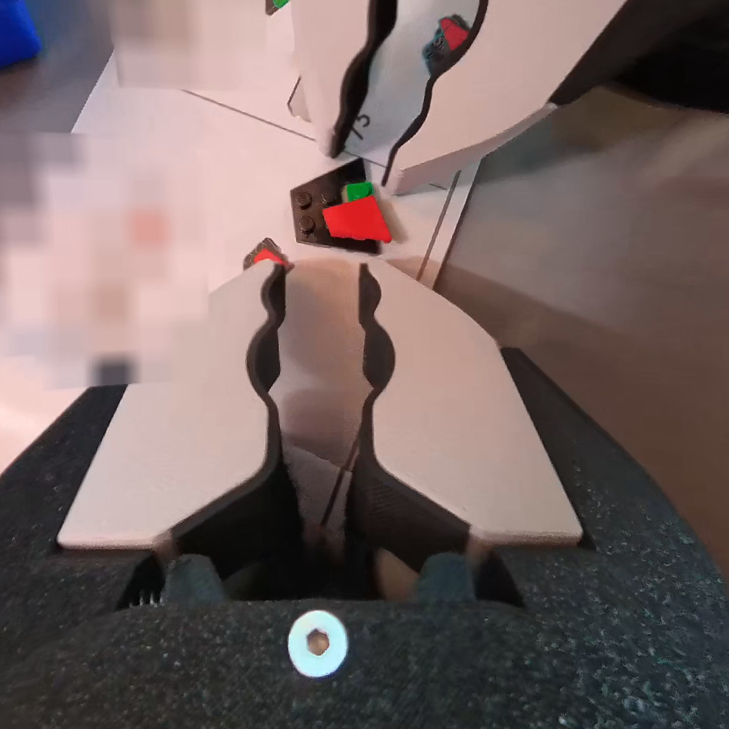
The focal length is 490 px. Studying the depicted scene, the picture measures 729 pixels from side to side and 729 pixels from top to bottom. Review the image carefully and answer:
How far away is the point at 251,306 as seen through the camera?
0.341ft

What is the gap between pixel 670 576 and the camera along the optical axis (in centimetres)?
6.6

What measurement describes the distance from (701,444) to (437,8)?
0.161m

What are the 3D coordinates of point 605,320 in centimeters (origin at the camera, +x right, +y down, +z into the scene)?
(7.3, -1.6, 16.0)

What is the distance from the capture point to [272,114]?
15.1cm

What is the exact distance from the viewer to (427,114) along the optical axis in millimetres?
116

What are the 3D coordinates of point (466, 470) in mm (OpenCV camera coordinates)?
(14, 14, 76)

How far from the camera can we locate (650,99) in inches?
6.43

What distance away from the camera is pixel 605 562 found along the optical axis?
67 mm

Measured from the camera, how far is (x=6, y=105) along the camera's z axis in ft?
0.468

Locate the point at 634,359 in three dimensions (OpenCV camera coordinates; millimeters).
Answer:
(81, -4, 161)

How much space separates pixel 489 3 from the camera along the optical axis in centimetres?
9.3

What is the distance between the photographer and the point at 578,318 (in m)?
0.160
